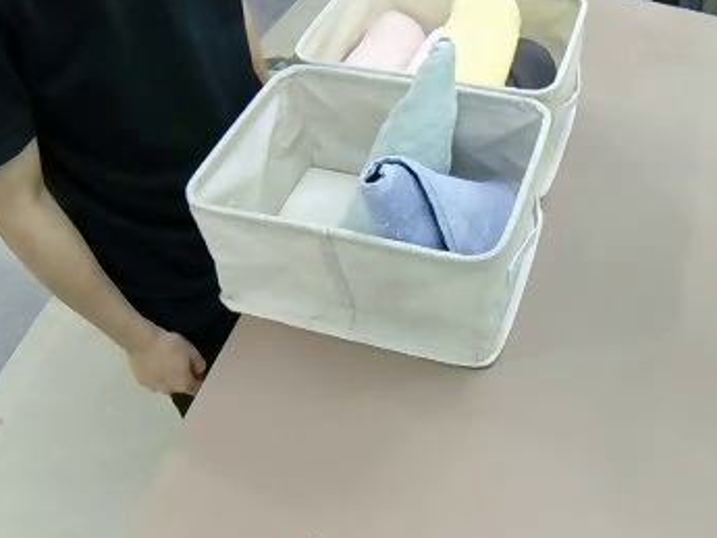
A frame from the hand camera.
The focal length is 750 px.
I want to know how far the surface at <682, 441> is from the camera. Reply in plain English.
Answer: The range from the camera to the surface at <682, 441> is 23.1 inches.
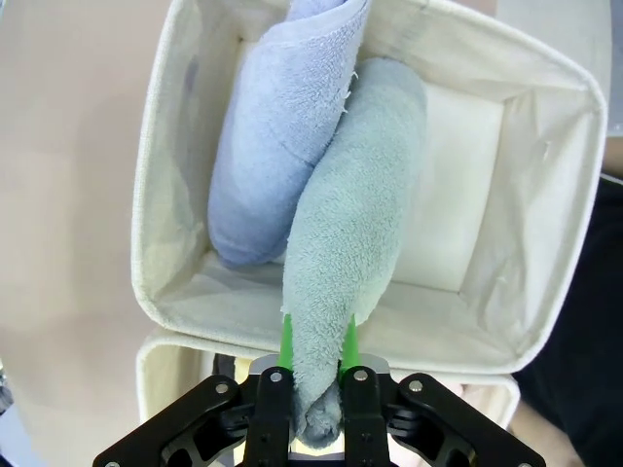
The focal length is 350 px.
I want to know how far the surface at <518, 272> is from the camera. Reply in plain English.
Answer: The range from the camera to the surface at <518, 272> is 9.8 inches.
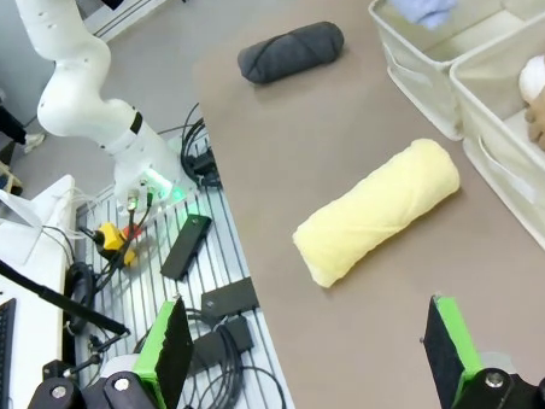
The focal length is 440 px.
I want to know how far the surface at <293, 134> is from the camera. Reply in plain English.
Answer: The range from the camera to the surface at <293, 134> is 29.5 inches.
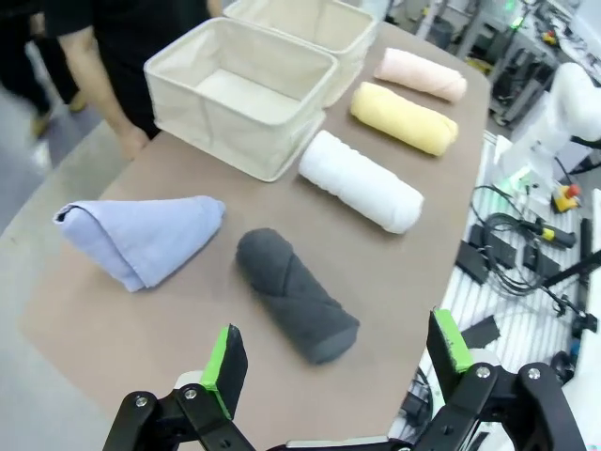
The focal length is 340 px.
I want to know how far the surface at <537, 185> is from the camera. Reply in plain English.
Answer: The range from the camera to the surface at <537, 185> is 32.4 inches.
